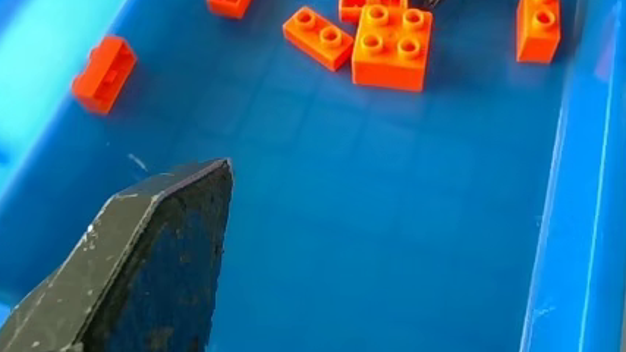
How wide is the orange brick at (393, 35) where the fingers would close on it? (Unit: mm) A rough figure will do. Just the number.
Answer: 28
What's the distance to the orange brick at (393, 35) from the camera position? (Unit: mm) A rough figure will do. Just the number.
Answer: 237
